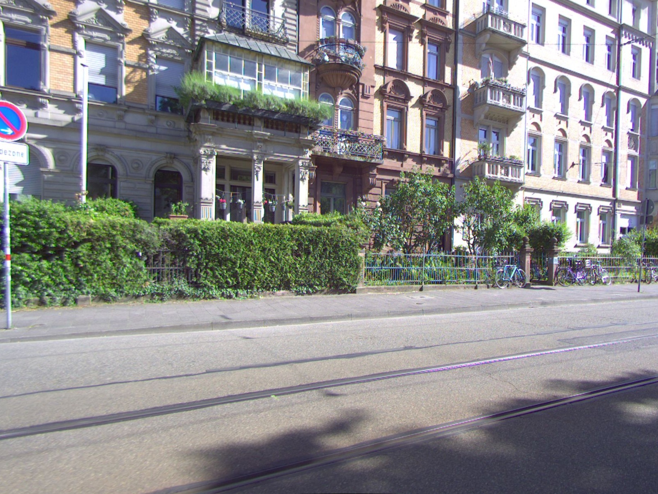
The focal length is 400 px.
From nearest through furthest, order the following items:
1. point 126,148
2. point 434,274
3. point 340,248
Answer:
point 340,248 < point 434,274 < point 126,148

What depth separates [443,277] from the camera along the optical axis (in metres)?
13.8

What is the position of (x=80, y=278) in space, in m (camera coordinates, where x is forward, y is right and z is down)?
(9.29, -5.48, 0.66)

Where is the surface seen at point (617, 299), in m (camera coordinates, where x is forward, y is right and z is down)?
(13.40, 9.92, 1.72)

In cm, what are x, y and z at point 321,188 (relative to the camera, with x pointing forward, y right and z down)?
(1891, -32, -261)

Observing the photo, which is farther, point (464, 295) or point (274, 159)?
point (274, 159)

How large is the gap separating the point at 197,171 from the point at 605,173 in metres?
27.2

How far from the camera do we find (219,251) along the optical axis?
10.4m

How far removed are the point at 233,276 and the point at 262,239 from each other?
1.19 meters

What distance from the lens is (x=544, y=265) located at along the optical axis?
17197 millimetres

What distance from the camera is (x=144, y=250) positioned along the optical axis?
9815 millimetres

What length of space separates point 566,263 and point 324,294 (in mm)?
11157

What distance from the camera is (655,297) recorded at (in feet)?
45.1

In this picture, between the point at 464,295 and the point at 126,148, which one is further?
the point at 126,148

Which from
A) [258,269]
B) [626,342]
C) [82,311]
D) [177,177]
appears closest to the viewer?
[626,342]

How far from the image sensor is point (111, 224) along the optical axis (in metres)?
9.47

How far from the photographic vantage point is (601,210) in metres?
27.6

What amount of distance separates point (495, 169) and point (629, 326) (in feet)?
48.5

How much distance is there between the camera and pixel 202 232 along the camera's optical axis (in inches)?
404

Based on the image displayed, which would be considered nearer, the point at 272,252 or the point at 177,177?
the point at 272,252

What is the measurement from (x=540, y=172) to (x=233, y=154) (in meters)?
19.2

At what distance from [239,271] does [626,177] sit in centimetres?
3048

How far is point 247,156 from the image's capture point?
14832 millimetres
